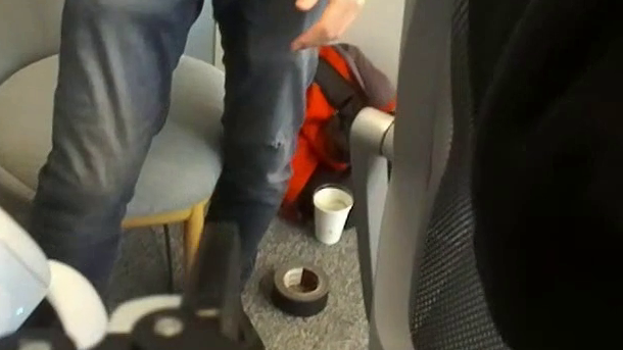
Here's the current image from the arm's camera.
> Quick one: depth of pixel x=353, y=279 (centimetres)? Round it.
The depth is 166 cm.
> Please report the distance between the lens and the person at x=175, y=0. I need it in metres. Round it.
About 0.85 m from the camera.
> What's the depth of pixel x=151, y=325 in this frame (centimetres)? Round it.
Looks like 11 cm.
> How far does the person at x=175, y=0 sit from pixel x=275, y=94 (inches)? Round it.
About 8 in.
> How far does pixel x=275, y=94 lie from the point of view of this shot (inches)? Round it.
Pixel x=275, y=94 sits about 38 in away.
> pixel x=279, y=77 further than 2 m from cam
No.
